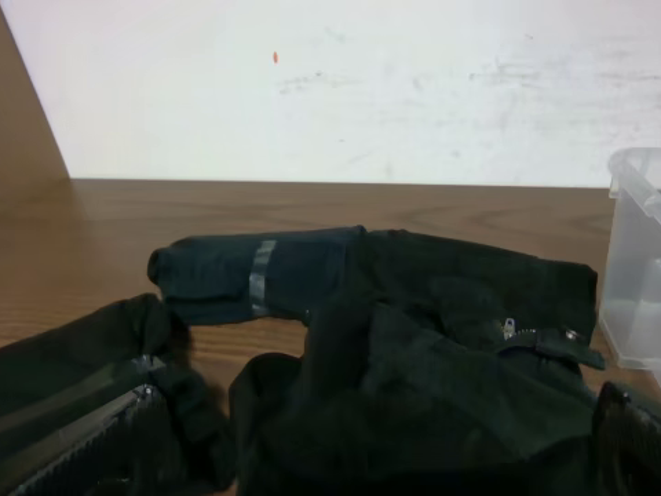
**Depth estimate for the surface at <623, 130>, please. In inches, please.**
approximately 20.3 inches

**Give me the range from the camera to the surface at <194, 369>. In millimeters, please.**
approximately 342 millimeters

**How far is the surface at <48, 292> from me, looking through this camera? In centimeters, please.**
approximately 44.8 centimeters

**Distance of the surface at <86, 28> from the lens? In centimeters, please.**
approximately 58.8 centimeters

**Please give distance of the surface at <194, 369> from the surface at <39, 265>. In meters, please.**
approximately 0.262 meters

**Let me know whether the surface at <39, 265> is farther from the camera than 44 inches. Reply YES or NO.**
NO

